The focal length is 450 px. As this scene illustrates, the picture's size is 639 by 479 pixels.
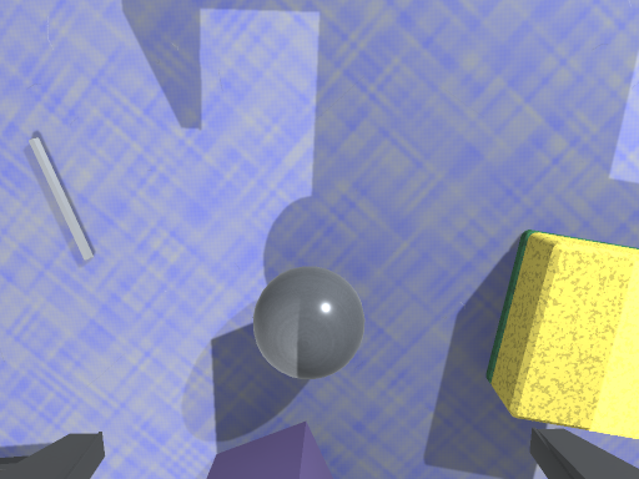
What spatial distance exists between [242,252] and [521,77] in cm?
13.1

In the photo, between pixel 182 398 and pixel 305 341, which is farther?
pixel 182 398

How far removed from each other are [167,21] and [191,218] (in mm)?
78

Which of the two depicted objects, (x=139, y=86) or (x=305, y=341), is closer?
(x=305, y=341)

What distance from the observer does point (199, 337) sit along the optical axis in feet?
0.655

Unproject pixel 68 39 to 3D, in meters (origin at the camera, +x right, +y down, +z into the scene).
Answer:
(-0.100, -0.080, 0.179)

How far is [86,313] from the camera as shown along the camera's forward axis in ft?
0.655

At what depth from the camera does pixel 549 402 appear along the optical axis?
0.166m

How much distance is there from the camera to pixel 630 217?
0.183 m

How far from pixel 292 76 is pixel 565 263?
0.403 ft

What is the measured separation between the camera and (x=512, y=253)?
18.7 cm

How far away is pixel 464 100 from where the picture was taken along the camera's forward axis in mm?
177

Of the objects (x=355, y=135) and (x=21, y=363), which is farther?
(x=21, y=363)

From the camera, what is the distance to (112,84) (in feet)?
0.595

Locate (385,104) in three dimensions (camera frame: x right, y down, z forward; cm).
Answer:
(2.6, -5.4, 17.9)

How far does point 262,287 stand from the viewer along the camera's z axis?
0.194m

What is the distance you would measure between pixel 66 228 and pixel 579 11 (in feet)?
0.732

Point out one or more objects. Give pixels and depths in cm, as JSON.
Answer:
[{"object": "ball", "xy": [308, 322], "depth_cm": 15.2}]
